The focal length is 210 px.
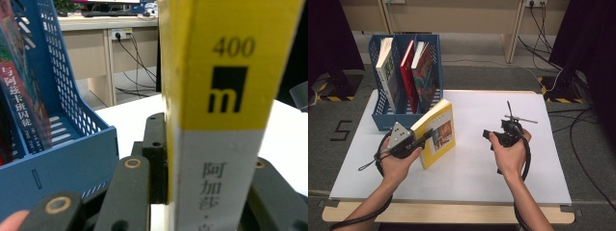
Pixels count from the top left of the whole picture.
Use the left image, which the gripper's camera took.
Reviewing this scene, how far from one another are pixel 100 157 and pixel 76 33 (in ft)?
4.71

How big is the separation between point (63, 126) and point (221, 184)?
39.6 cm

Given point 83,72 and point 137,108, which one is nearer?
point 137,108

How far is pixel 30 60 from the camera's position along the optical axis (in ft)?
1.24

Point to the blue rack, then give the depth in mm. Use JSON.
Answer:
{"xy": [76, 159], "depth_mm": 215}

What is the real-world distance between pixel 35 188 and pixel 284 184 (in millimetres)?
211

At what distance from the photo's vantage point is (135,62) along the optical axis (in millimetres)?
1801

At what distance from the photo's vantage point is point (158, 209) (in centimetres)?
24.7

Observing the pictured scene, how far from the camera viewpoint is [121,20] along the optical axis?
1605mm

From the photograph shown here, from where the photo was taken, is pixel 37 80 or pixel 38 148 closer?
pixel 38 148

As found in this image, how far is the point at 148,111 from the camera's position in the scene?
1.527 feet

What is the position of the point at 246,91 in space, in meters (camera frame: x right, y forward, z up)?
(0.017, 0.037, 0.004)

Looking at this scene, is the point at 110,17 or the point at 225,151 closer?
the point at 225,151

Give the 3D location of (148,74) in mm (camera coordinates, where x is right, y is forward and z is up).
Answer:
(-47, 1948, 380)

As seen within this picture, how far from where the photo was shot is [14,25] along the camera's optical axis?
1.019 feet

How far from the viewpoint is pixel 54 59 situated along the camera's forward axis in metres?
0.36

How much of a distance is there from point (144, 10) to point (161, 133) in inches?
82.40

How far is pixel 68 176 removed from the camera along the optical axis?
217 millimetres
